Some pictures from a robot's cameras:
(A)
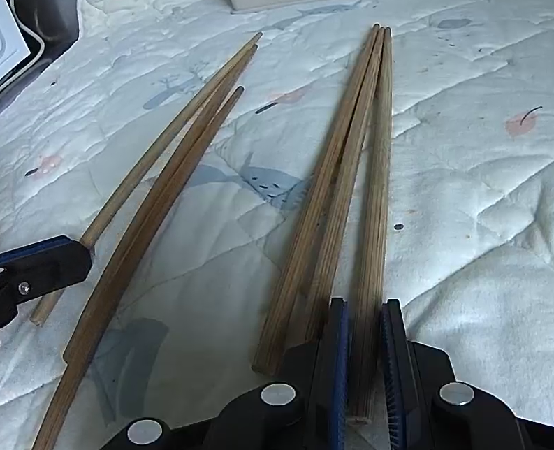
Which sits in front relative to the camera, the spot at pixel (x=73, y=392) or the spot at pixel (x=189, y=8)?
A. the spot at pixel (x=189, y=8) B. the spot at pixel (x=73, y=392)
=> B.
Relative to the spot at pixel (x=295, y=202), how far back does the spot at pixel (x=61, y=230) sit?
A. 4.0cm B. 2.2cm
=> A.
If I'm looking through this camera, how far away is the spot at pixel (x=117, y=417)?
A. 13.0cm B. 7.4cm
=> A.
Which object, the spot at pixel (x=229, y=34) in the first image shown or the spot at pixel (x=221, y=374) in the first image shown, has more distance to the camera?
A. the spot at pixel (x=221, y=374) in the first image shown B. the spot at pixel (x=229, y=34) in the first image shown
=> B.
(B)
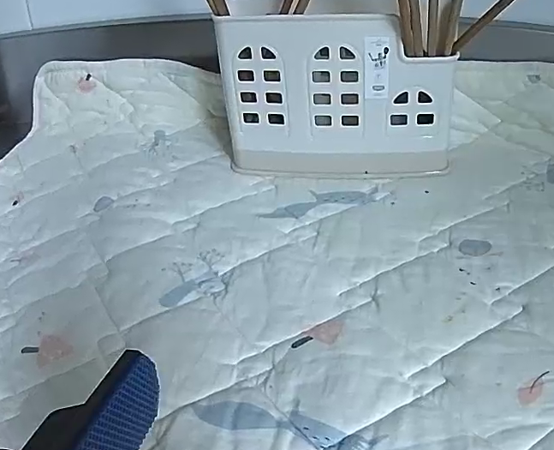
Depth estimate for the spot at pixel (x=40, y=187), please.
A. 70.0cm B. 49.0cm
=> B.
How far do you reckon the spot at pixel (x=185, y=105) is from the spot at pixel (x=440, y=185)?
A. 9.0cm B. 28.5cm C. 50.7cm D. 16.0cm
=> B.
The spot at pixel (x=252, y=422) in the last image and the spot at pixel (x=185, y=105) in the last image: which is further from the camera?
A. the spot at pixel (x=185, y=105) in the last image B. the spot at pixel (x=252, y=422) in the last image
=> A.
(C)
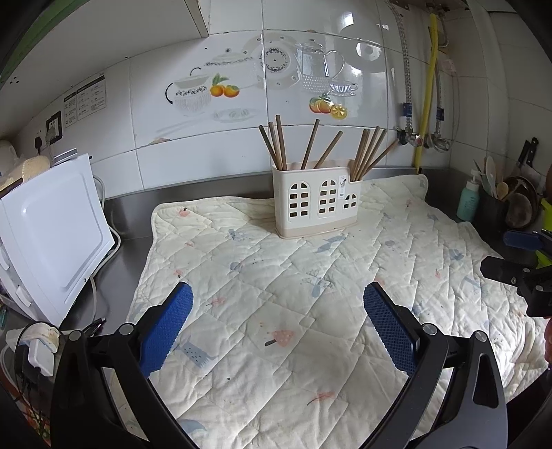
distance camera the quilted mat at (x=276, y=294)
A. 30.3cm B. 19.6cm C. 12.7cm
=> A.
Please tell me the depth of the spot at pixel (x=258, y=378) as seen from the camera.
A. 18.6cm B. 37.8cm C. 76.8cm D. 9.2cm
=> A.
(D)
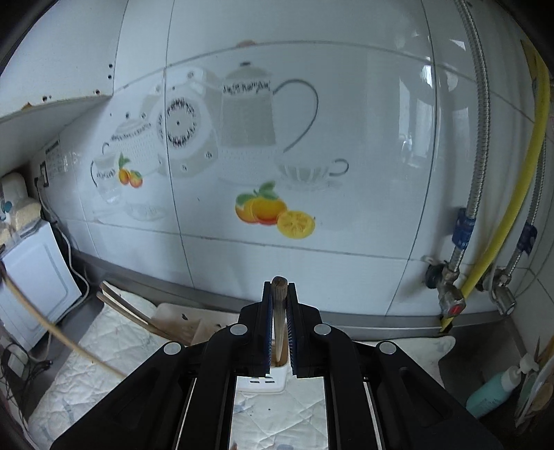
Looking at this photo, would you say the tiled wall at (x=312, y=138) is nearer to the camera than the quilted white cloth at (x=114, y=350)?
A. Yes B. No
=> A.
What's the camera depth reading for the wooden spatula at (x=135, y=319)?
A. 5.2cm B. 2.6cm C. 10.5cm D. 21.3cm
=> D.
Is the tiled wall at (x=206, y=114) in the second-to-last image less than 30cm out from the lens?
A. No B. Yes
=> A.
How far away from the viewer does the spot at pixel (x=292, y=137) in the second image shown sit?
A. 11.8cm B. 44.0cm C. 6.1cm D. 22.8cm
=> B.
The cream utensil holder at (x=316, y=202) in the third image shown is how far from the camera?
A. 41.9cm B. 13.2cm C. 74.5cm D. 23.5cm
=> A.
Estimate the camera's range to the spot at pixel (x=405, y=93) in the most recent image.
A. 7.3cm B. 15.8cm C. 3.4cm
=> B.
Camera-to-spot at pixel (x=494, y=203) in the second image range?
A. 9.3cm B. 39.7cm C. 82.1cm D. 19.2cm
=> B.
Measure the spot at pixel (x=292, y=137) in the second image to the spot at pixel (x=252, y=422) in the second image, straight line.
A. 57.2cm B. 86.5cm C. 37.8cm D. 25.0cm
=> D.
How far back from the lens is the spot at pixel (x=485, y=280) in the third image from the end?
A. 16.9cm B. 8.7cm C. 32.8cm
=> C.
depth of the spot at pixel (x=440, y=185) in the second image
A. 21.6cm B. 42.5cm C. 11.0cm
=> B.
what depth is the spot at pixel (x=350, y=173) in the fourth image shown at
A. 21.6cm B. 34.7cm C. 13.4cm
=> A.
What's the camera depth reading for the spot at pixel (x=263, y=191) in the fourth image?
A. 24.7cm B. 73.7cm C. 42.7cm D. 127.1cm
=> A.
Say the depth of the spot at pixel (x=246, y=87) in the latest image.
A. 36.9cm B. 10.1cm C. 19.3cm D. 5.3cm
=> C.
